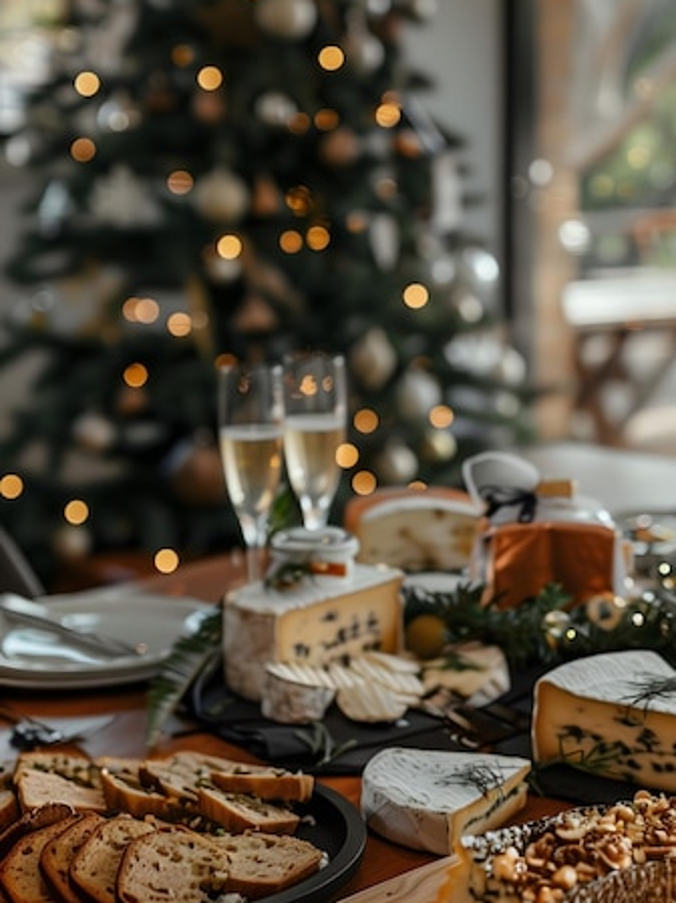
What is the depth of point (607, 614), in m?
1.649
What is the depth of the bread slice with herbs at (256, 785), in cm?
127.9
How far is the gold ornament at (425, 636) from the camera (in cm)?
164.4
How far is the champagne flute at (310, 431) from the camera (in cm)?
173.8
